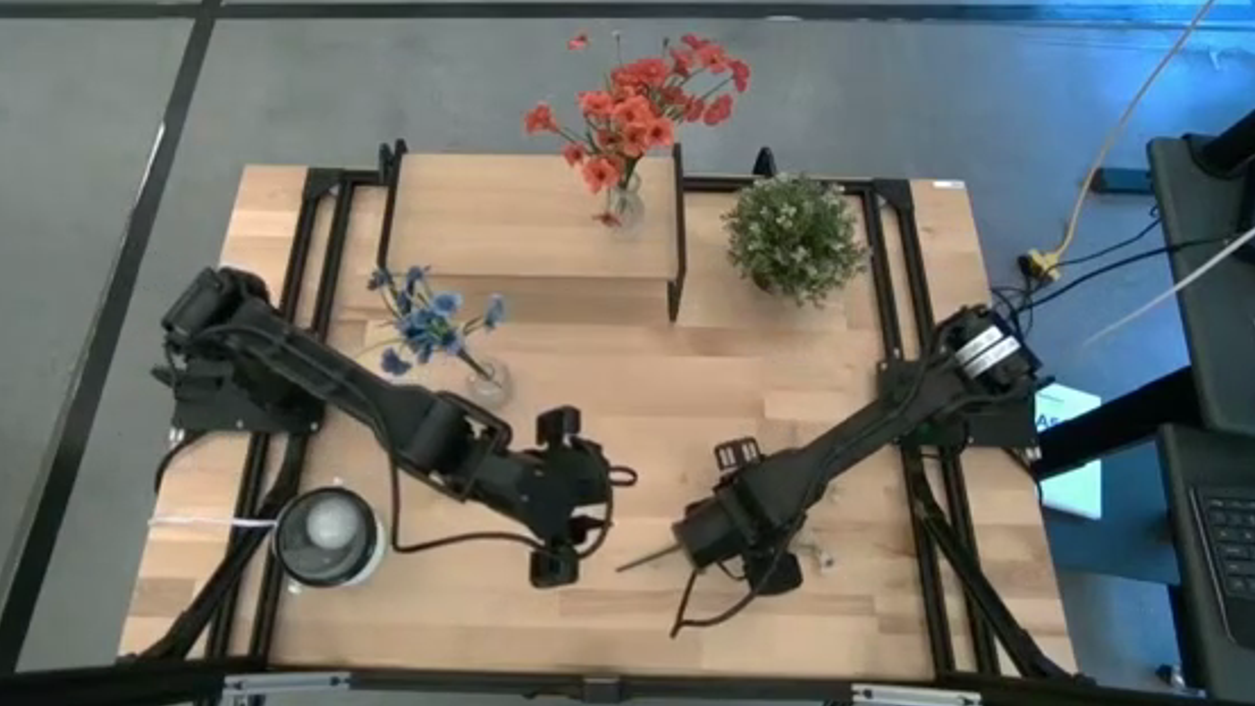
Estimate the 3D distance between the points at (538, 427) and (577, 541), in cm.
12.8
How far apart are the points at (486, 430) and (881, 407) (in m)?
0.37
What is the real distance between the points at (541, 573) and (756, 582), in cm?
29.6
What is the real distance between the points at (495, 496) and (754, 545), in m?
0.30
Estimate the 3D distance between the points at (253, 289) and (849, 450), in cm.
58.4
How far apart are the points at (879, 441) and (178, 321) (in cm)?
65.8
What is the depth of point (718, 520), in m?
0.77
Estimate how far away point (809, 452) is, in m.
0.71
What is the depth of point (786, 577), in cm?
85.4
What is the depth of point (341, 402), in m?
0.63
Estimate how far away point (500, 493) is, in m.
0.62
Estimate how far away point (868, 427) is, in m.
0.68
